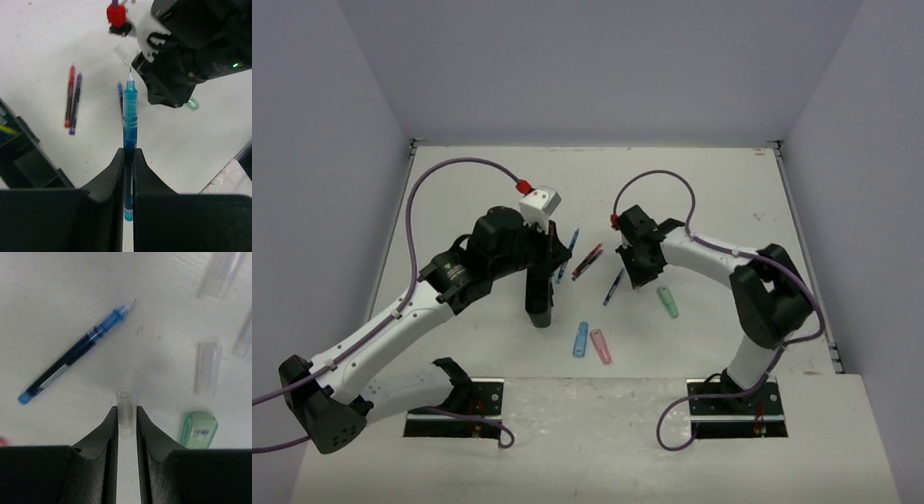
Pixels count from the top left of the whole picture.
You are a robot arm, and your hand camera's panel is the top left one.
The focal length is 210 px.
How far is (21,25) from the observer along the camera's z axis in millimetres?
380

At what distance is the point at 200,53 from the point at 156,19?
0.210 ft

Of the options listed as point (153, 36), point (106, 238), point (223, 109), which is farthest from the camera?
point (223, 109)

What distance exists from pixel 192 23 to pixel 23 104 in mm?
299

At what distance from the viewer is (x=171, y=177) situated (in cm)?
40.5

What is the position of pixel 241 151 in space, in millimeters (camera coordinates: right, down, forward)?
(271, 61, 461)

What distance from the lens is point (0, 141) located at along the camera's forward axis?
31.1 cm

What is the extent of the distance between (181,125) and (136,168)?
0.34 metres

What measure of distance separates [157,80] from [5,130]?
0.22 m

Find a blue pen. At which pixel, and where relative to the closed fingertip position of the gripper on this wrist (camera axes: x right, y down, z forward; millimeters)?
(130, 112), offset (0, -34, -18)

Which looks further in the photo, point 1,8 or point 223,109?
point 223,109

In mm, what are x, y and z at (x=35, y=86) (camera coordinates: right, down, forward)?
(-158, -68, 368)

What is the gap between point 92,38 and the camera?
411 mm

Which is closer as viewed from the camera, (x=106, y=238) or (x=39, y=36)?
(x=106, y=238)

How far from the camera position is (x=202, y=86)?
0.46m

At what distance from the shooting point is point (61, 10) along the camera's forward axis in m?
0.40

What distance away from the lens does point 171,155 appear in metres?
0.41

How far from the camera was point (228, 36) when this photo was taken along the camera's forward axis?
17.8 cm
